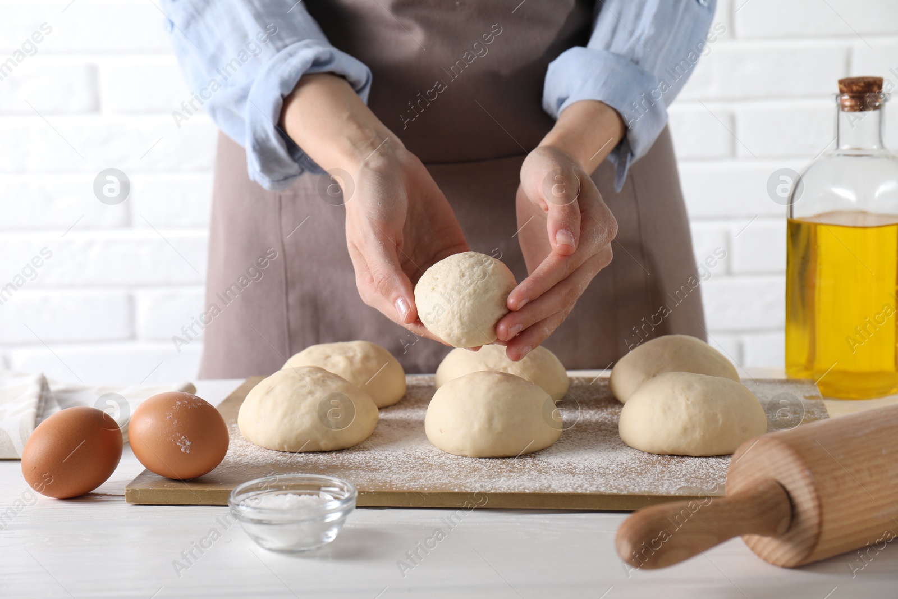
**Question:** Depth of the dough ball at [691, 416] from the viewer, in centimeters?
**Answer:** Depth: 71.5 cm.

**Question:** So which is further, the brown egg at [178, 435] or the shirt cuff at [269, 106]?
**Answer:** The shirt cuff is further away.

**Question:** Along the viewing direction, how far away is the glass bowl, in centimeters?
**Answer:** The camera is 59.6 cm from the glass bowl.

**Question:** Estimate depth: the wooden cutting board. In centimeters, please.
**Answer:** 67.7 cm, roughly.

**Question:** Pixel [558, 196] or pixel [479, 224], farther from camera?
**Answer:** I'd go with pixel [479, 224].

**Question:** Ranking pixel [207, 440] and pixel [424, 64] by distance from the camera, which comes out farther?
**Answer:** It would be pixel [424, 64].

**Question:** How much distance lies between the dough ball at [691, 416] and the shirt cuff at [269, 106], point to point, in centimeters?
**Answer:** ~36.7 cm

